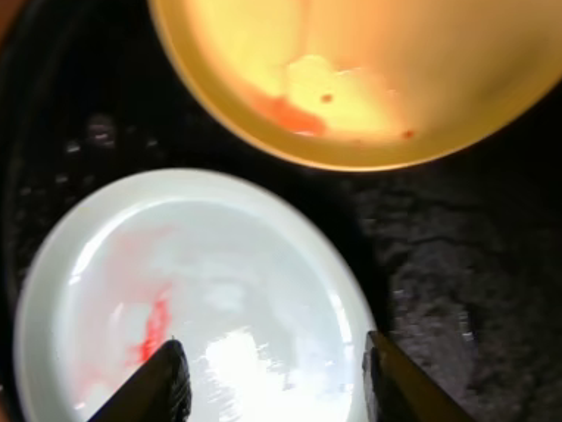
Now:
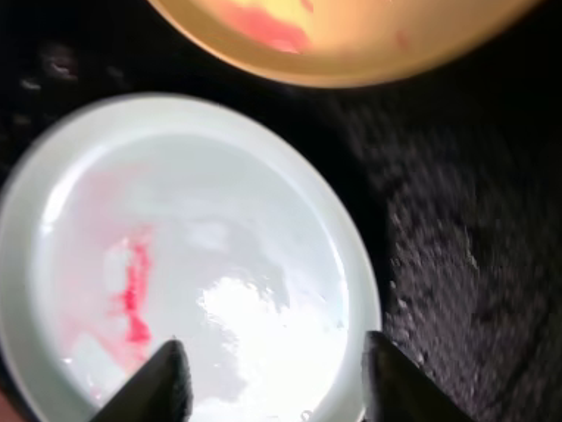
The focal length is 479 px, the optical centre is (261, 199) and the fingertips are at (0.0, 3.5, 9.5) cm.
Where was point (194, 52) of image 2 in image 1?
[224, 132]
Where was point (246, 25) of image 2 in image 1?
[271, 113]
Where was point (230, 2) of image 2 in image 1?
[258, 92]
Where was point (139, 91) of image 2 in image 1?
[173, 167]
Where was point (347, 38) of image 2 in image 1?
[361, 131]
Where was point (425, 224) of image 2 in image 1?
[425, 299]
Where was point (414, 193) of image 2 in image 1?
[415, 270]
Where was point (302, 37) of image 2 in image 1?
[321, 127]
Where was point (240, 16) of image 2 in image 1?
[266, 105]
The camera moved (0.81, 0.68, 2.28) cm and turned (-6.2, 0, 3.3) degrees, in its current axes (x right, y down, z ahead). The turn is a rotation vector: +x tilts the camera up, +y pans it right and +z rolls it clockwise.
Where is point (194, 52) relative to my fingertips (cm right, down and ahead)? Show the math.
Same point in image 1: (224, 132)
Lens distortion: small
Without the rotation = (224, 132) rotated by (6.2, 0, -3.3) degrees = (218, 80)
Shift in y = 80 − 52 = 28 px
Pixels from centre = 80 − 199 = -119 px
Depth = (focal length × move down − pixels from centre × move ahead) / shift = (479 × 0.68 − (-119) × 2.28) / 28 = (325.72 − (-271.32)) / 28 = 597.04 / 28 = 21.3 cm
Right of the camera = (x − centre x) × depth / focal length = (194 − 261) × 21.3 / 479 = -3.0 cm
Down from the camera = (y − centre y) × depth / focal length = (52 − 199) × 21.3 / 479 = -6.5 cm
From the fingertips = (right, down, depth) − fingertips = (-3.0, -6.5, 21.3) − (0.0, 3.5, 9.5) = (-3.0, -10.0, 11.8) cm
Would closing now pinch that exact spot? no
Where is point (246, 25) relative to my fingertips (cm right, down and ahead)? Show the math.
Same point in image 1: (271, 113)
Lens distortion: small
Without the rotation = (271, 113) rotated by (6.2, 0, -3.3) degrees = (265, 58)
Shift in y = 58 − 25 = 33 px
Pixels from centre = 58 − 199 = -141 px
Depth = (focal length × move down − pixels from centre × move ahead) / shift = (479 × 0.68 − (-141) × 2.28) / 33 = (325.72 − (-321.48)) / 33 = 647.2 / 33 = 19.6 cm
Right of the camera = (x − centre x) × depth / focal length = (246 − 261) × 19.6 / 479 = -0.6 cm
Down from the camera = (y − centre y) × depth / focal length = (25 − 199) × 19.6 / 479 = -7.1 cm
From the fingertips = (right, down, depth) − fingertips = (-0.6, -7.1, 19.6) − (0.0, 3.5, 9.5) = (-0.6, -10.6, 10.1) cm
Would closing now pinch that exact spot? no
